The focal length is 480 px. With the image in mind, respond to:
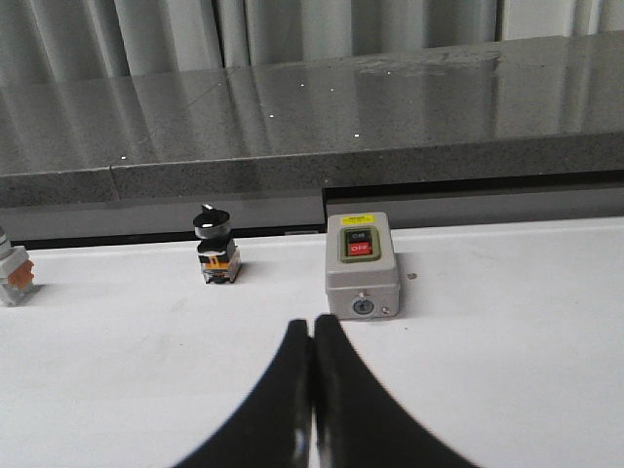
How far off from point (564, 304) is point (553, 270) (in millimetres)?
49

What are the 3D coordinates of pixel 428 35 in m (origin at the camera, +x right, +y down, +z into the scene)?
(0.258, -0.403, 1.042)

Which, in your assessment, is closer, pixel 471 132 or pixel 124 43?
pixel 471 132

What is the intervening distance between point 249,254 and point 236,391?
0.187 m

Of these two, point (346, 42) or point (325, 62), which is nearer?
point (325, 62)

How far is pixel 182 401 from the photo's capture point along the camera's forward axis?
0.340 meters

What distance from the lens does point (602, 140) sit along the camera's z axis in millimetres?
452

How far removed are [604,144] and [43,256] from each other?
599 mm

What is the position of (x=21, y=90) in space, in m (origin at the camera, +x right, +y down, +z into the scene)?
(-0.595, -0.275, 1.005)

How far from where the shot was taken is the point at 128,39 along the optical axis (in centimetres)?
106.1

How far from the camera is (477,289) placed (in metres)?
0.416

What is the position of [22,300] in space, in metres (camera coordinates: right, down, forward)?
(-0.281, 0.077, 0.475)

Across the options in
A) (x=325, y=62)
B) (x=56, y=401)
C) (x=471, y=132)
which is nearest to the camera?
(x=56, y=401)

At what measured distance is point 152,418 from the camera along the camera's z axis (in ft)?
1.080

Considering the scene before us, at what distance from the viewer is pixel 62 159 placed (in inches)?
21.84

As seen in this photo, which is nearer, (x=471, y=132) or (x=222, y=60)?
(x=471, y=132)

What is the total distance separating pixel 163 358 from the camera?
1.249 ft

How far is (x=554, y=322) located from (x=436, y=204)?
0.180 meters

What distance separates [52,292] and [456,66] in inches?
27.10

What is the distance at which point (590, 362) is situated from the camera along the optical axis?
331 mm

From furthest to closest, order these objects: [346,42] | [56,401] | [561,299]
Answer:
1. [346,42]
2. [561,299]
3. [56,401]

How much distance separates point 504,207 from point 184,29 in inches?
32.31

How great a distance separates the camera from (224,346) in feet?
1.270
